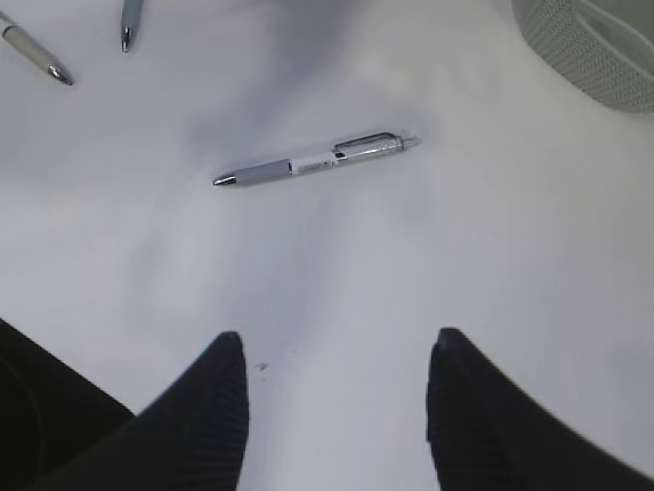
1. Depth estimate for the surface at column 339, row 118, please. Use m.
That's 0.407 m.
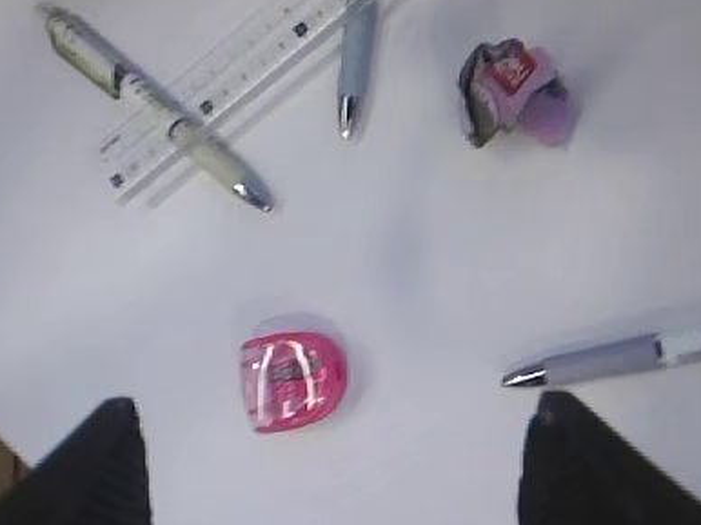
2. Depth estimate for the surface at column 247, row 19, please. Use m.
That's 0.374 m.
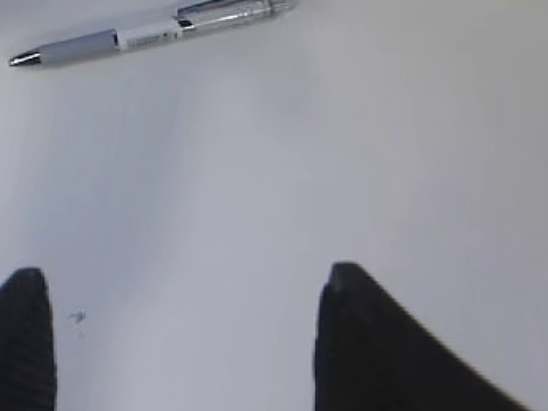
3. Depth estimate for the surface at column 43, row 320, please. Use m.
That's 0.108 m.
